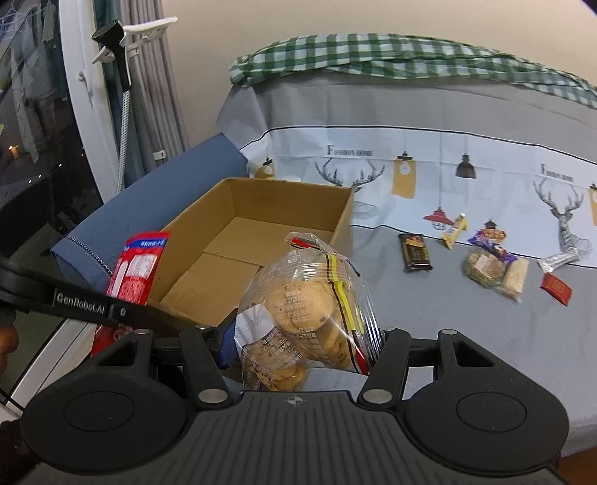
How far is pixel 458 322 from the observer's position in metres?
0.380

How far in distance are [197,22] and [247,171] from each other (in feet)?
2.396

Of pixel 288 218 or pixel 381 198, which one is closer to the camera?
pixel 288 218

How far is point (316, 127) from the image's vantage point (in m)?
0.728

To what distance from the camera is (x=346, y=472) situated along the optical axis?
0.116 feet

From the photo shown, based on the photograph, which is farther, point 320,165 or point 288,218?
point 320,165

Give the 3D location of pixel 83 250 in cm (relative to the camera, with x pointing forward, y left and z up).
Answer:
(35.4, 34.2, -0.2)

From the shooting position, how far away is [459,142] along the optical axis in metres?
0.595

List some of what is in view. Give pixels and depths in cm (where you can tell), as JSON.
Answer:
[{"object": "round wrapped cake", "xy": [485, 267], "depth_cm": 43.6}, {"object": "dark chocolate bar", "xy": [416, 252], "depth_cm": 50.8}, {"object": "small red packet", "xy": [556, 289]}, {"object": "small yellow packet", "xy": [455, 226], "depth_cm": 56.2}]

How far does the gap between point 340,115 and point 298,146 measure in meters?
0.148

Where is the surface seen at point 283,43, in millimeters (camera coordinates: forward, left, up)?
(673, 39, 618)

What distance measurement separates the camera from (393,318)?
16.16 inches

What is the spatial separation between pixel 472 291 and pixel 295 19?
939 mm

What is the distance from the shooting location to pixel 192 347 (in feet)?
0.270

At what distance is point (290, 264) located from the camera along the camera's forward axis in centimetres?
12.3

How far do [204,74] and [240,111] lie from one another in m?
0.397

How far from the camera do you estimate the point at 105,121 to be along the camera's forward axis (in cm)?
88.0

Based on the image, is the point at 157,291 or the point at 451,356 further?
the point at 157,291
